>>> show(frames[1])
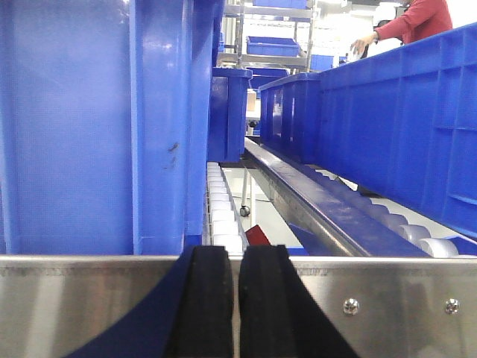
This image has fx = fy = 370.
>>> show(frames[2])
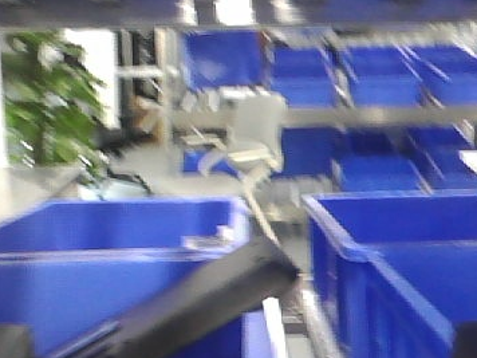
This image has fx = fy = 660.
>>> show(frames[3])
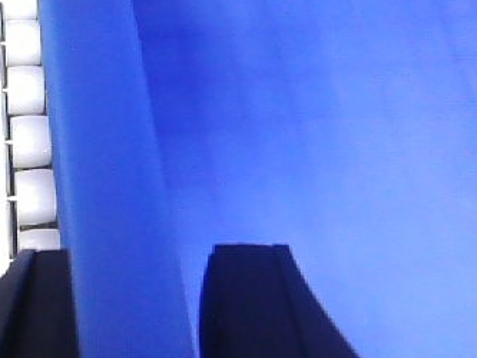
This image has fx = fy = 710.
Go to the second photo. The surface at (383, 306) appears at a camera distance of 63.2 cm.
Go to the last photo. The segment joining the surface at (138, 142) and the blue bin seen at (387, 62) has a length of 22.8 cm.
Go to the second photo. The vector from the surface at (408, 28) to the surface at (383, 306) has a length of 48.7 cm.
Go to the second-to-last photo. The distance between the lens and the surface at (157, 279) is 70.3 cm.
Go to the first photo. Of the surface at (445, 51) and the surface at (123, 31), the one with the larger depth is the surface at (445, 51).
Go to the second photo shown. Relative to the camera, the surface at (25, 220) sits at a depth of 98.1 cm.
